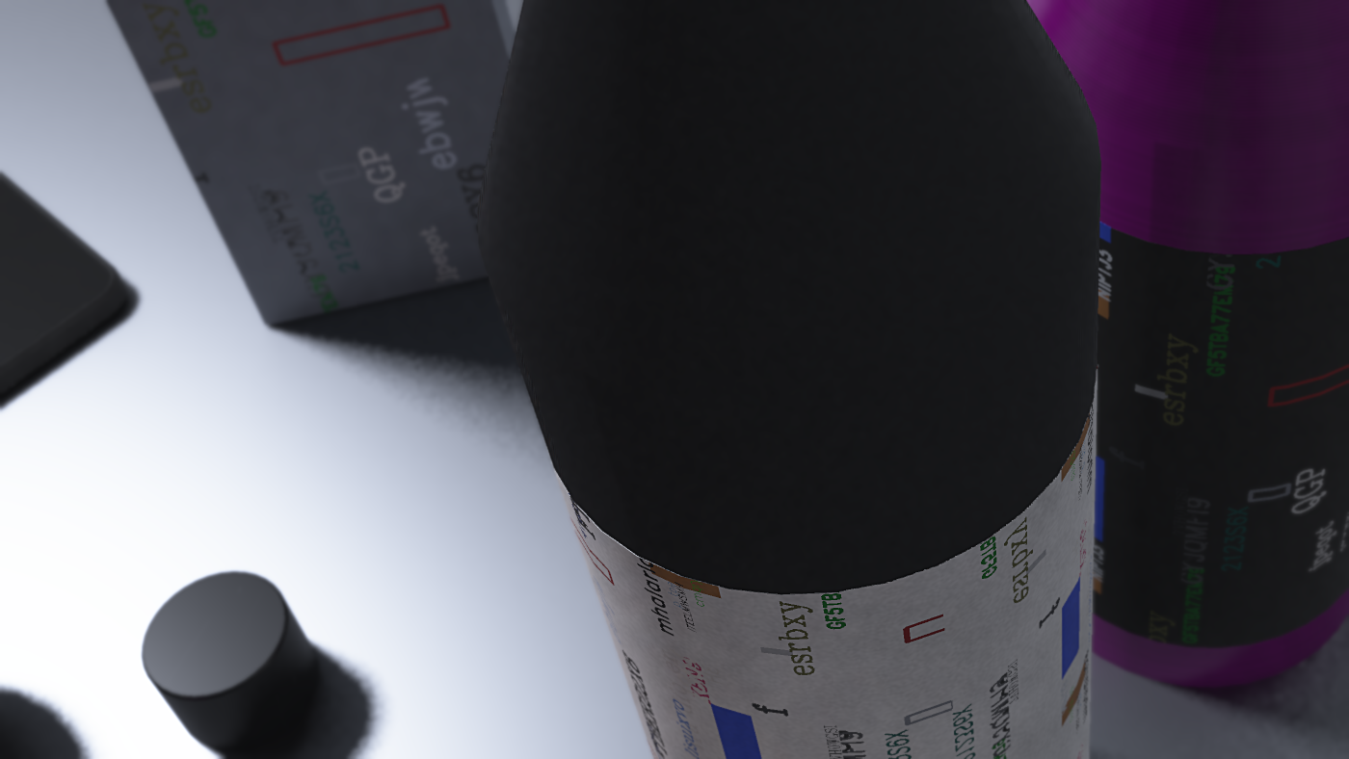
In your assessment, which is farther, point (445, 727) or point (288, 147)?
point (288, 147)

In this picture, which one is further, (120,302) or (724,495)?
(120,302)

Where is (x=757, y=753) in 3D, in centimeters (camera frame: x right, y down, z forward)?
(1.2, 5.3, 25.4)

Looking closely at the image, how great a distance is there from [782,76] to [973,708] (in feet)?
0.353

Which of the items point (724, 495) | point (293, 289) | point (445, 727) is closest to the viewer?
point (724, 495)

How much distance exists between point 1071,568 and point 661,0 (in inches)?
4.33

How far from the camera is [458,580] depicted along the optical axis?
0.418 metres

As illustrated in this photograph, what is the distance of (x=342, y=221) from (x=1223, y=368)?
0.806 feet

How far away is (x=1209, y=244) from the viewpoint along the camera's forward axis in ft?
0.902

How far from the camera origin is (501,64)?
43.2 cm

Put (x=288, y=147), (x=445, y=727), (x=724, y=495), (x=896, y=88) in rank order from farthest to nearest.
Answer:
(x=288, y=147) → (x=445, y=727) → (x=724, y=495) → (x=896, y=88)

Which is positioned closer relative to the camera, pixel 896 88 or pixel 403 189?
pixel 896 88

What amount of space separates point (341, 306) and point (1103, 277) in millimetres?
249

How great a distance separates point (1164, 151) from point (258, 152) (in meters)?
0.250

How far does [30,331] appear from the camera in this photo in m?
0.487

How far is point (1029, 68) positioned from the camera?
0.196 m

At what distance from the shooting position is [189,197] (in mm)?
527

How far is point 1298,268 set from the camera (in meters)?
0.277

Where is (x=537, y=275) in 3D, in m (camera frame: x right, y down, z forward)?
(-0.015, -0.012, 0.202)

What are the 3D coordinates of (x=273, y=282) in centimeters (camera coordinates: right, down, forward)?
(-10.6, -2.6, 47.4)

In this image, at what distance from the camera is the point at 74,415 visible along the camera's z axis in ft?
1.558

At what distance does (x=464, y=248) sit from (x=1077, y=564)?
0.259 m

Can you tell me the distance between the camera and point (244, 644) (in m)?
0.387
